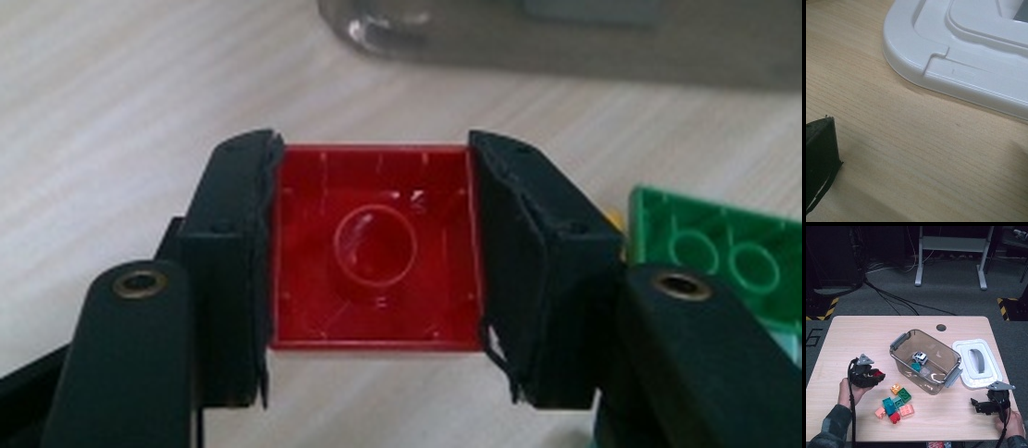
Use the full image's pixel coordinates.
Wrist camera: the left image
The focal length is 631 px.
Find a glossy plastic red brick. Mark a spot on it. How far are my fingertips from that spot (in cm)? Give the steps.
Where the fingertips would meet: pixel (371, 195), depth ≈ 11.4 cm
Glossy plastic red brick: pixel (371, 246), depth ≈ 10.0 cm
Forward = object depth − fingertip depth = 10.0 − 11.4 = -1.4 cm
Right of the fingertips ≈ -0.1 cm
Down from the fingertips ≈ 0.7 cm
Distance = √(forward² + right² + down²) = √((-1.4)² + (-0.1)² + 0.7²) = 1.6 cm
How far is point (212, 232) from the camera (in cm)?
7.8
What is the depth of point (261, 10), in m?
0.216
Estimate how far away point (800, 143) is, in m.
0.209
